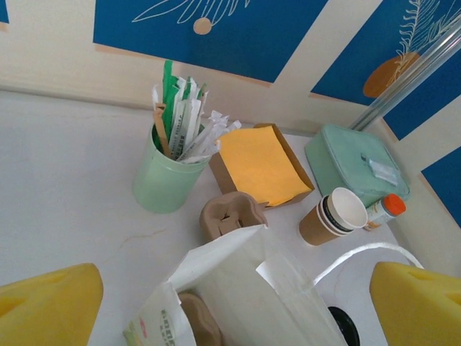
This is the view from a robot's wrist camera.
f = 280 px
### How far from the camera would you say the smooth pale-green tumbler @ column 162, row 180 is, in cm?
44.3 cm

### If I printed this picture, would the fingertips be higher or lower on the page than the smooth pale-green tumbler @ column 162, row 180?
lower

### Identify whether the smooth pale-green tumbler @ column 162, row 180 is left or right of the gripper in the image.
left

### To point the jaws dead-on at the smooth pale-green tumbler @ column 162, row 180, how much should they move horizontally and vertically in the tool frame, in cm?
left: 11.1 cm / down: 13.1 cm

